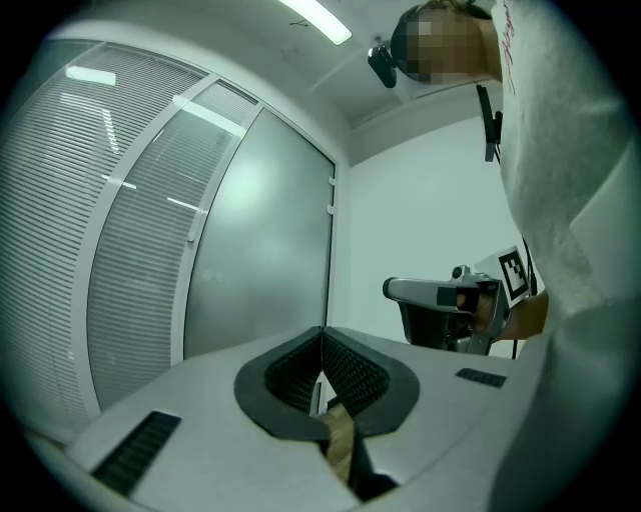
Query: Hey, which is nearer the camera, the point at (305,229) or the point at (353,158)? Reply in plain English.
Result: The point at (305,229) and the point at (353,158) differ in depth, and the closer of them is the point at (305,229).
Query: How far away from the viewer does the point at (413,261) sit? No need to be exact. Reply in plain English.
Result: The camera is separated from the point at (413,261) by 94 centimeters.
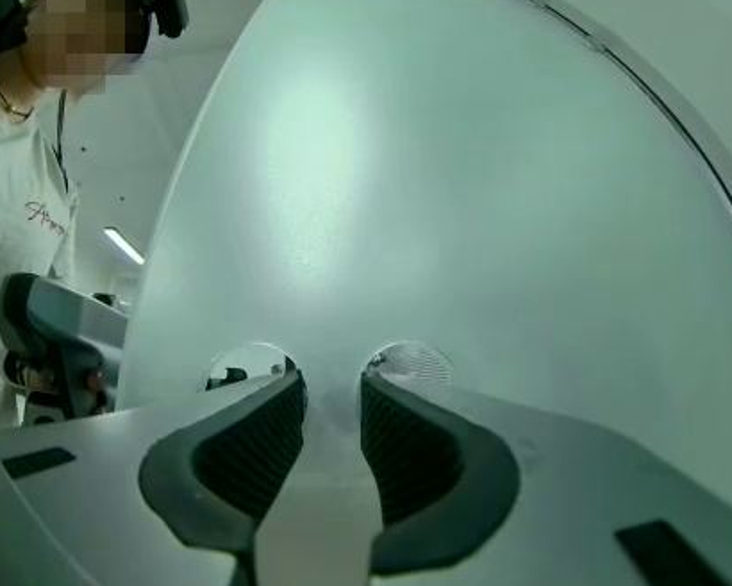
Query: Hey, which is nearer the camera, the point at (191,99) or the point at (181,43)? Reply in plain English.
Result: The point at (191,99) and the point at (181,43) differ in depth, and the closer of them is the point at (181,43).
Query: How far away from the viewer does the point at (141,181) sit? No need to be exact. Reply in plain English.
Result: The camera is separated from the point at (141,181) by 251 centimeters.
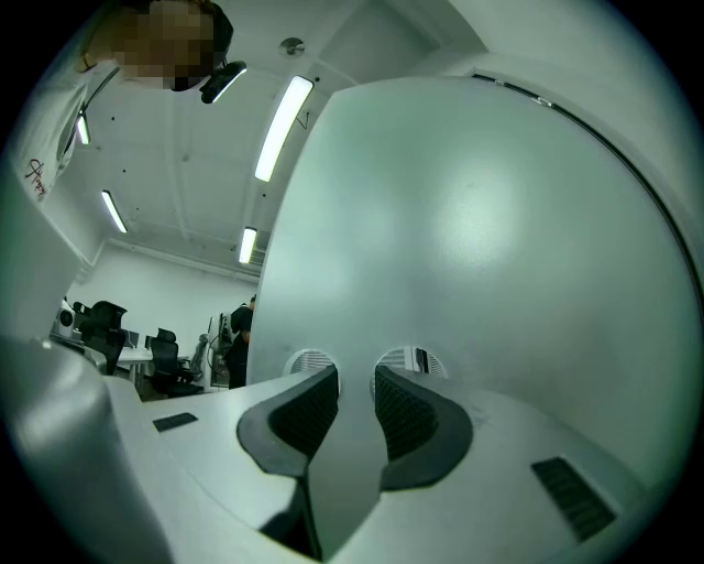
Query: Hey, which is nearer the camera, the point at (218,161) or the point at (244,270)? Reply in plain English.
Result: The point at (218,161) and the point at (244,270) differ in depth, and the closer of them is the point at (218,161).
Query: How far away from the viewer does the point at (268,144) sit? No need to be exact. Reply in plain English.
Result: The camera is separated from the point at (268,144) by 131 centimeters.
